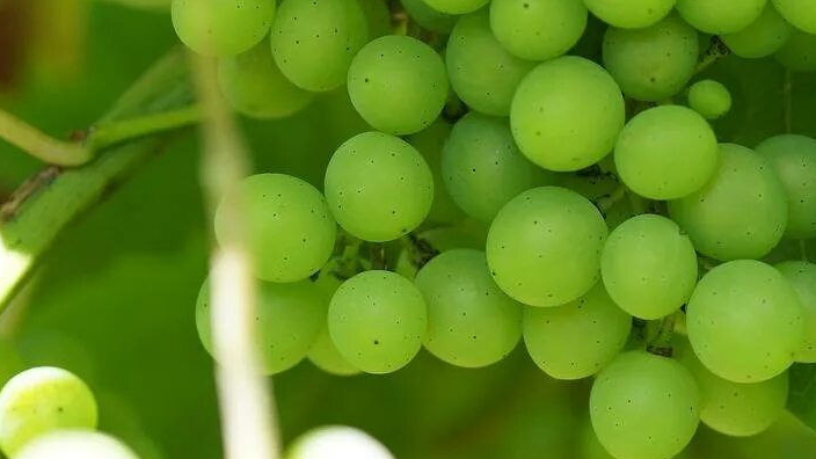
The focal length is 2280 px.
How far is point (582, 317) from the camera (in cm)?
26.0
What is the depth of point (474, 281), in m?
0.261
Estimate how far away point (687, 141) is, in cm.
25.1
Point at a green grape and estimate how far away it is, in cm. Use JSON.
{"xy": [745, 322], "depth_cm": 24.8}
